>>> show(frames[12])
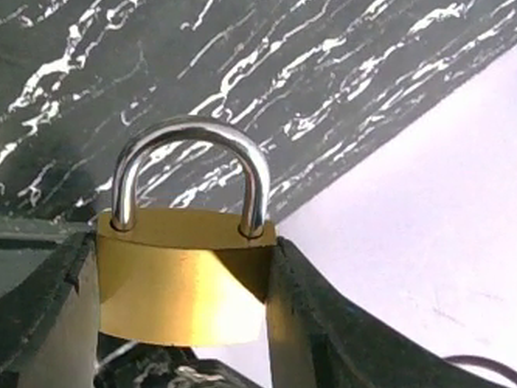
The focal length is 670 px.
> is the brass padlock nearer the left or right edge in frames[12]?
Left.
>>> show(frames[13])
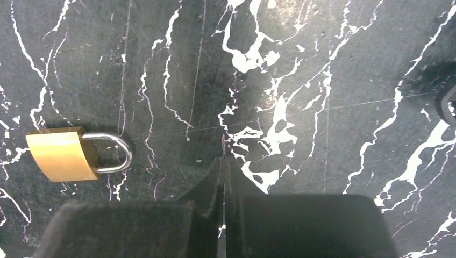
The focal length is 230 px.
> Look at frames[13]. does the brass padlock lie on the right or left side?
Left.
